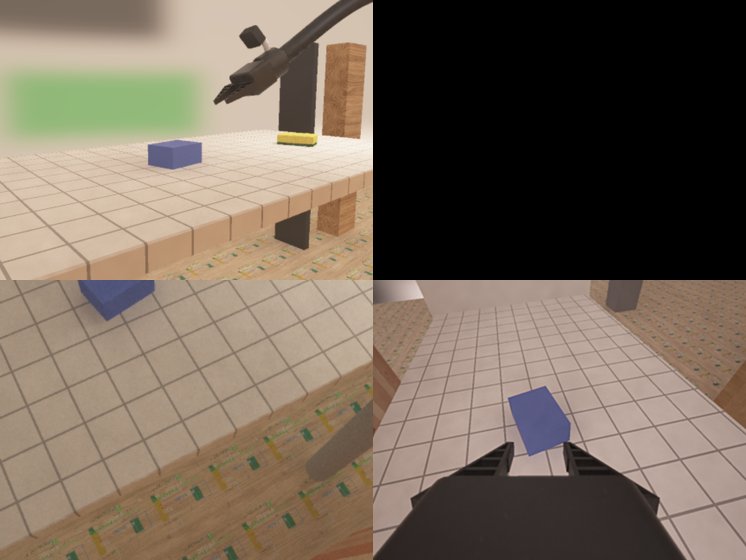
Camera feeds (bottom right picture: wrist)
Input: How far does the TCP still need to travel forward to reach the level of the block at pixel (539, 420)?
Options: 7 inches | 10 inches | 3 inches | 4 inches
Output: 4 inches
